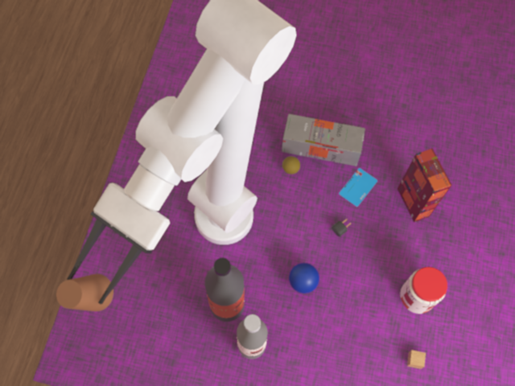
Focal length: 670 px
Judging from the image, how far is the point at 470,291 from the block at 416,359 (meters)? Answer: 0.21
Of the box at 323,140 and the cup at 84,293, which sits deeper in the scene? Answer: box
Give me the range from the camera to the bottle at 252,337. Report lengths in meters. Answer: 1.26
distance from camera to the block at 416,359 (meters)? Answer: 1.39
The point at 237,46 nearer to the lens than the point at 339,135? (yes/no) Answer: Yes.
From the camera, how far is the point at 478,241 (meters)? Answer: 1.53
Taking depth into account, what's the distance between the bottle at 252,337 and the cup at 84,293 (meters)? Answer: 0.33
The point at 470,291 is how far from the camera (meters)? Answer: 1.48
